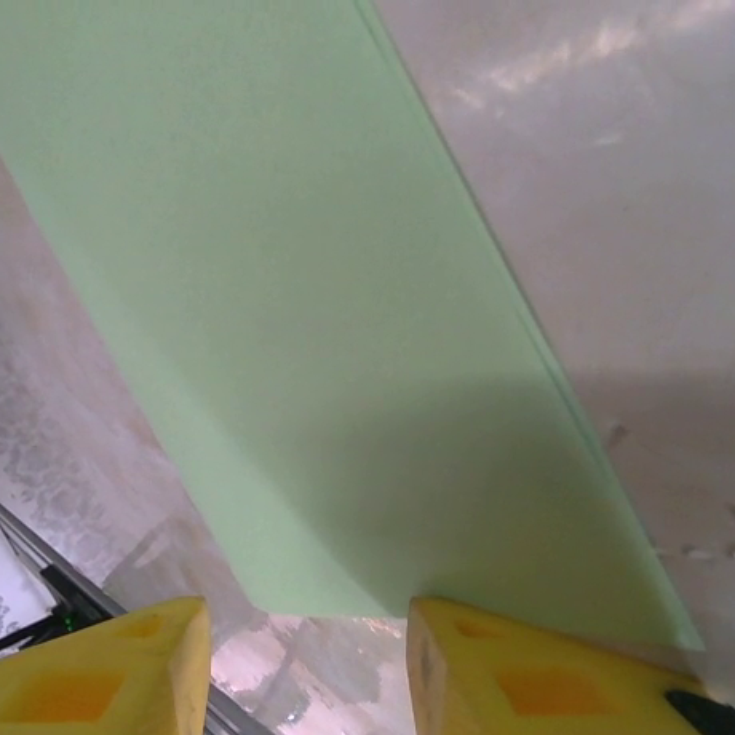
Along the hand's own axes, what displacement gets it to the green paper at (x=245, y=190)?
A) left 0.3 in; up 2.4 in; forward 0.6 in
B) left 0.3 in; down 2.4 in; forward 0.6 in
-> A
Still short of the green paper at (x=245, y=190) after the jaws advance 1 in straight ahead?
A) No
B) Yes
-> A
